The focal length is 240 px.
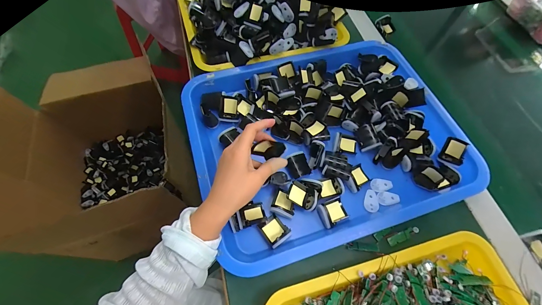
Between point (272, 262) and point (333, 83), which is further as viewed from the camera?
point (333, 83)

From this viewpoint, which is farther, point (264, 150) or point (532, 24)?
point (532, 24)

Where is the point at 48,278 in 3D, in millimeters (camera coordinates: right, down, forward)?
(-1055, 596, 1126)

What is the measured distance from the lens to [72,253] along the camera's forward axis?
0.698m

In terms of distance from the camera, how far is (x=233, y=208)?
28.7 cm

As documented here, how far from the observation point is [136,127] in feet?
4.026

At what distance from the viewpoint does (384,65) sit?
493 millimetres

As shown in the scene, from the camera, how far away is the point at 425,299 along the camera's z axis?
0.982 feet

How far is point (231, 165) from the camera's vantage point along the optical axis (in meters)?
0.291

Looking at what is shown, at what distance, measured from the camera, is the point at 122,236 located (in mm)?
737

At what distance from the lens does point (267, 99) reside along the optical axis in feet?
1.416

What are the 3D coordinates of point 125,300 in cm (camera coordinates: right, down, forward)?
(-16.5, 16.8, 26.9)

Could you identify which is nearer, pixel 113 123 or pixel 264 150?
pixel 264 150

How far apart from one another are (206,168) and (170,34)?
2.782ft

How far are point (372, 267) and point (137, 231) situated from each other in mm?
724

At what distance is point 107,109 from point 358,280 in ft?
3.637

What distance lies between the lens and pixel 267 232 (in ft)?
1.141

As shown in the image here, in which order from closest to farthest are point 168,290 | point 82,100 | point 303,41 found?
point 168,290, point 303,41, point 82,100

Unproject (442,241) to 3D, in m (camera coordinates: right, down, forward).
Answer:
(0.241, 0.126, 0.334)

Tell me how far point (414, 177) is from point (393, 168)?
35mm

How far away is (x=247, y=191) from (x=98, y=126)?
3.231 feet

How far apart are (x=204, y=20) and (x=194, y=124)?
0.235 meters

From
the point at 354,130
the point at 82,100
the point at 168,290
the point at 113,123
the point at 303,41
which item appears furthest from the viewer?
the point at 113,123
